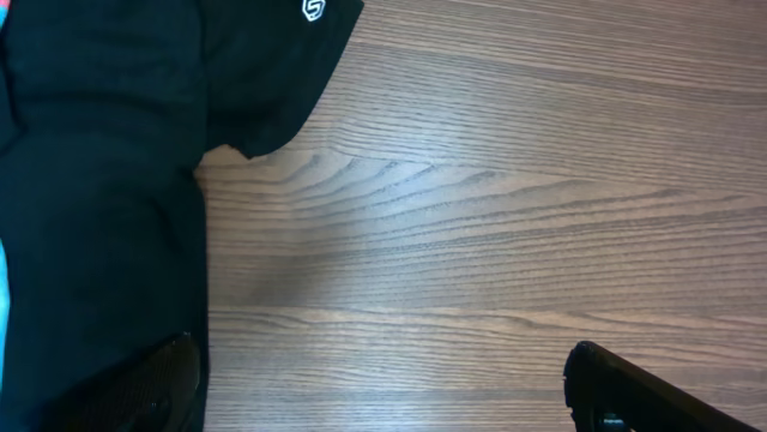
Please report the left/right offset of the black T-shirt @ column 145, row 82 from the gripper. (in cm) left by 15.9
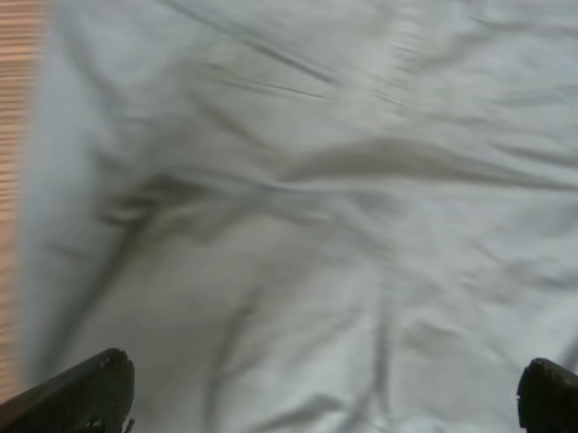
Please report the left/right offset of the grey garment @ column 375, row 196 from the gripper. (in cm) right by 3.2
